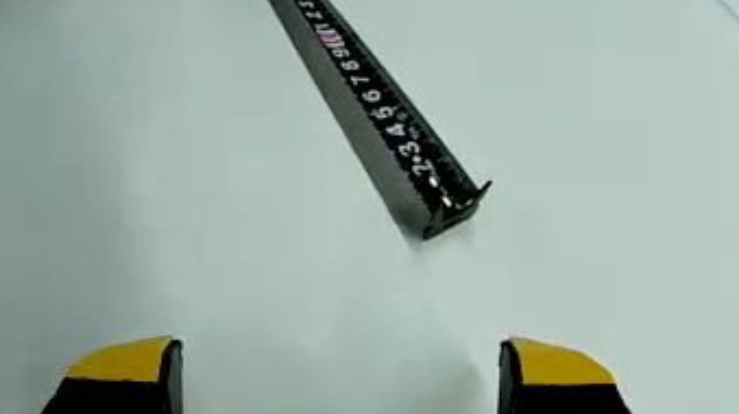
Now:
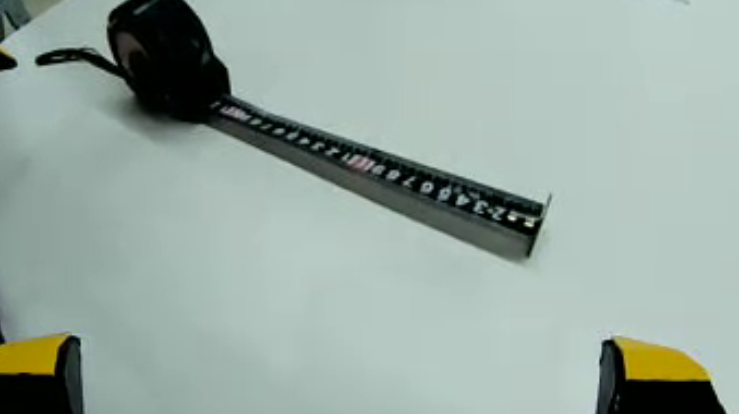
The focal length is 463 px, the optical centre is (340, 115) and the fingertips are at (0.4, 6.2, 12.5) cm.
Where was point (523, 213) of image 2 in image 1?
[447, 186]
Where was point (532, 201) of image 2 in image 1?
[469, 179]
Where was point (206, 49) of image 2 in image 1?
out of view
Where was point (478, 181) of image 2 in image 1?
[429, 123]
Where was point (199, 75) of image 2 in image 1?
out of view
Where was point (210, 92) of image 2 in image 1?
out of view
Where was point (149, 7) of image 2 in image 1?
out of view
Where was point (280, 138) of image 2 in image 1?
out of view
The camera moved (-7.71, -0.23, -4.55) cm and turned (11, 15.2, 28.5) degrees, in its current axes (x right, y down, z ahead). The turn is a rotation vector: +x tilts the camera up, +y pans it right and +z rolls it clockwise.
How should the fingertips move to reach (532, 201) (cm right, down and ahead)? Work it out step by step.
Same point in image 1: (469, 179)
Lens distortion: too large to triangulate
Estimated depth: about 21.4 cm
Right of the camera: about 9.6 cm
Down from the camera: about 4.3 cm
Offset = (right, down, depth) - fingertips = (9.6, 4.3, 21.4) - (0.4, 6.2, 12.5) = (9.2, -1.9, 8.9) cm
If I closed now, would that point be between the fingertips? no
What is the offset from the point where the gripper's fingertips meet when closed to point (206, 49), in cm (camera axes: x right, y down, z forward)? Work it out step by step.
Same point in image 1: out of view, so can't triangulate
Estimated depth: about 30.2 cm
Right of the camera: about -9.1 cm
Down from the camera: about -4.5 cm
Offset = (right, down, depth) - fingertips = (-9.1, -4.5, 30.2) - (0.4, 6.2, 12.5) = (-9.5, -10.7, 17.7) cm
If I closed now, would that point be between the fingertips? no
